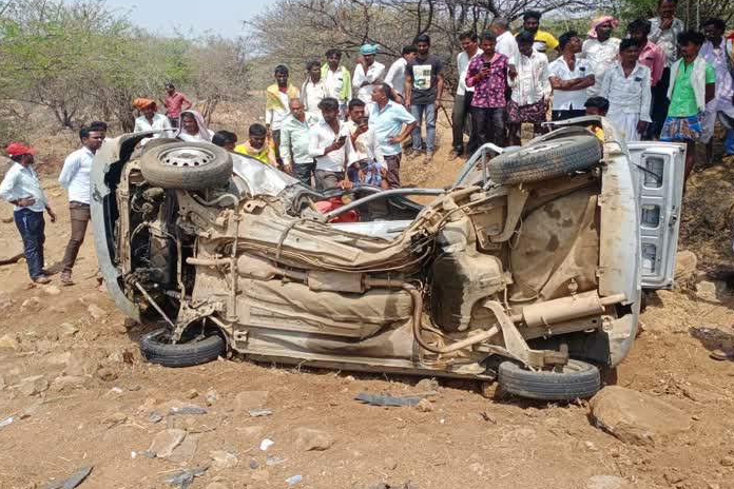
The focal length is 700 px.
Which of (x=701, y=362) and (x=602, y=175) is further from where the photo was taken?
(x=701, y=362)

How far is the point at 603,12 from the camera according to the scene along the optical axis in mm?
11239

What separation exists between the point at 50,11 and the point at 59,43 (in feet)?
7.44

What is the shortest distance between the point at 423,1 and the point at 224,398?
31.6ft

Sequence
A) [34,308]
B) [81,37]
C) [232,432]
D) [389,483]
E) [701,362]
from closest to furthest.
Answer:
[389,483]
[232,432]
[701,362]
[34,308]
[81,37]

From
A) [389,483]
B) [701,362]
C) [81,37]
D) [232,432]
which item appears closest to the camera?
[389,483]

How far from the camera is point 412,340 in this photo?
14.8 feet

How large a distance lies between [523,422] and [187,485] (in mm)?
1883

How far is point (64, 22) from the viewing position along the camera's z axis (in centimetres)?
1593

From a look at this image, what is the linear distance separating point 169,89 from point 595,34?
6146 mm

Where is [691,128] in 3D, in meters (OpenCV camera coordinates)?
(3.45, -1.24, 7.38)

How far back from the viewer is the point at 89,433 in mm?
4203

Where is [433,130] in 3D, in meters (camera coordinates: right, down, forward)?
(0.98, -1.68, 10.18)

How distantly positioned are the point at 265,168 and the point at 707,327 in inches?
154

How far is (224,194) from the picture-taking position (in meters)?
5.01

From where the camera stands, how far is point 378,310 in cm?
450

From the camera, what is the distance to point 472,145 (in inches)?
373

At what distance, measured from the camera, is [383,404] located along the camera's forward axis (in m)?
4.36

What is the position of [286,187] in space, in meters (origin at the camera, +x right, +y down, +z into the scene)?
(-0.65, -0.47, 5.63)

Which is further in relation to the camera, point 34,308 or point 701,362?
point 34,308

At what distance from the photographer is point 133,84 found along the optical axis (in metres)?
15.9

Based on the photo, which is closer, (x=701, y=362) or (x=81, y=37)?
(x=701, y=362)

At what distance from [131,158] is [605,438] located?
12.9 feet
